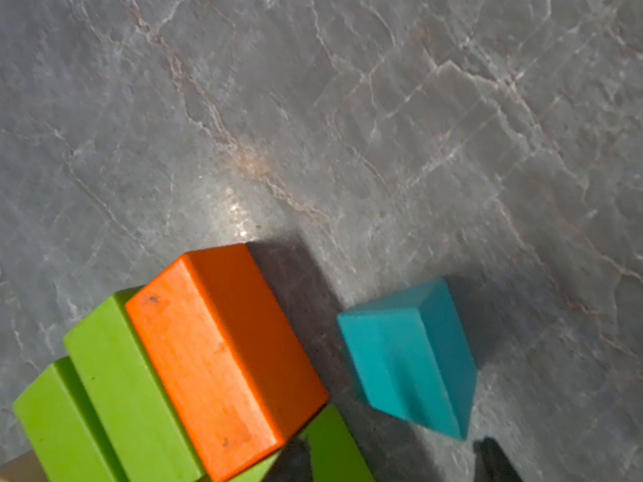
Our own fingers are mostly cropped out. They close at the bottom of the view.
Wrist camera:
(1) Give the lateral move that would center the gripper on the orange brick at [245, 389].
(A) 4.0 cm left
(B) 4.0 cm right
Solution: A
(2) Current distance from fingertips to the green brick at [119, 376]?
(A) 2.8 cm
(B) 9.3 cm
(C) 5.1 cm
Solution: B
(3) Need depth of the orange brick at [245, 389] from the camera.
(A) 23.3 cm
(B) 12.0 cm
(C) 45.2 cm
Solution: B
